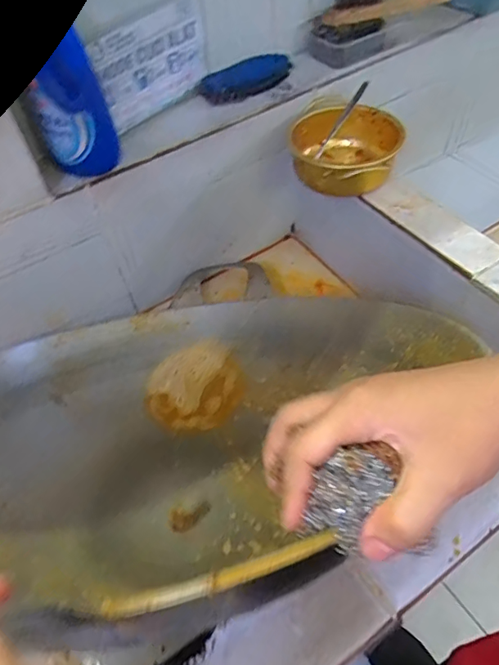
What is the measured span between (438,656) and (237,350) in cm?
88.9

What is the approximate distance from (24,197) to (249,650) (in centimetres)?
57.1

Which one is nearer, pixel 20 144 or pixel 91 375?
pixel 20 144

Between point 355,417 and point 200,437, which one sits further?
point 200,437

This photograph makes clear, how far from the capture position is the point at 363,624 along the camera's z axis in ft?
1.367

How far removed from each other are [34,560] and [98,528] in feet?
0.274

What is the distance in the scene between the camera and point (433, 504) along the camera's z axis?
0.715ft

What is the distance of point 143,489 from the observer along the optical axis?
2.150 ft

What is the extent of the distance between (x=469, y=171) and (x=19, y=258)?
985 millimetres

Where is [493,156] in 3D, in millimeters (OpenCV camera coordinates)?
(566, -409, 1126)

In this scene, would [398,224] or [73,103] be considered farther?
[398,224]

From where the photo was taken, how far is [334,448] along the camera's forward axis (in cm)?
24.9

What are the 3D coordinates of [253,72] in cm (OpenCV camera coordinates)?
(0.6, -39.9, 74.4)

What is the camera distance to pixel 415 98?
3.154 feet

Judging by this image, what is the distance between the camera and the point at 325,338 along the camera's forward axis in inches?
30.34

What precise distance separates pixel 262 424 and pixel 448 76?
765 mm

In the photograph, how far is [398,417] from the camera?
0.781ft

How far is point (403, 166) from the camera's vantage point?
116.3cm

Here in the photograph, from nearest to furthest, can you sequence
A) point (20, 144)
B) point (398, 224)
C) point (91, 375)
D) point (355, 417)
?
point (355, 417)
point (20, 144)
point (398, 224)
point (91, 375)

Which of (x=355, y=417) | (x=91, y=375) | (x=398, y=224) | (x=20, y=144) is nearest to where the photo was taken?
(x=355, y=417)

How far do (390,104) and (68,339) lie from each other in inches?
30.10

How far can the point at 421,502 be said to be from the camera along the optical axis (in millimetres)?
219

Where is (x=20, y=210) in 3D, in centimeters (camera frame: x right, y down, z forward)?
(-29.8, -15.9, 63.0)
